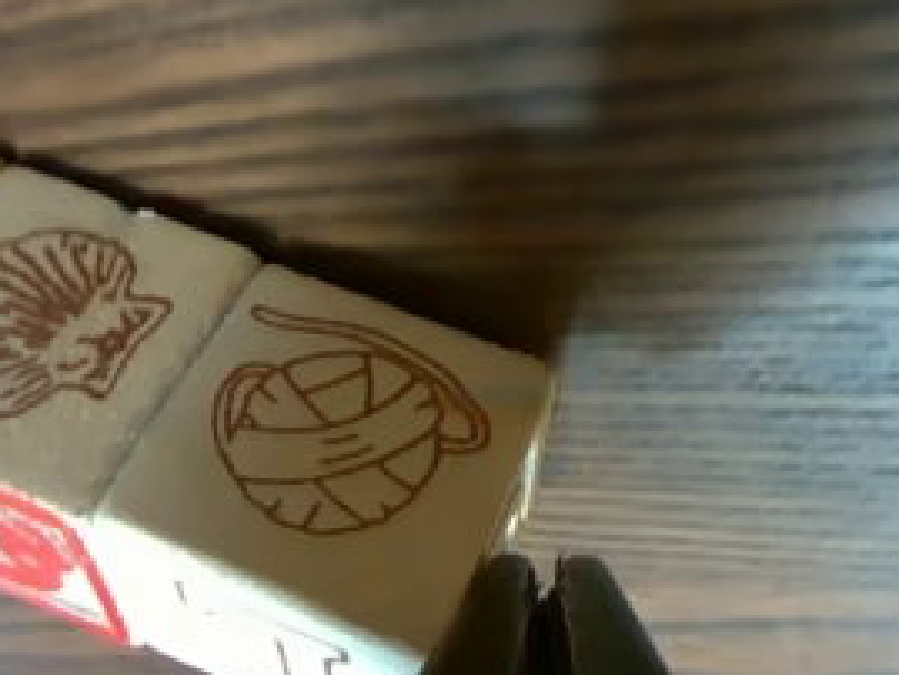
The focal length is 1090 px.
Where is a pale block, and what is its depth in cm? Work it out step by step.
Pixel: (319, 492)
Edge pixels: (218, 674), (416, 318)
Size in pixels = √((416 - 218)² + (674 - 318)²) = 407 px
True size ≈ 3.8 cm
Depth = focal length × true size / size in pixels = 1090 × 3.8 / 407 = 10.2 cm
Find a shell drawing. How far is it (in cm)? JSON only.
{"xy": [35, 325], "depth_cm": 10.2}
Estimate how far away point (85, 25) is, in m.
0.097
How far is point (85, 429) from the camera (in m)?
0.096
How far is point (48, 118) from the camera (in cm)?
10.7
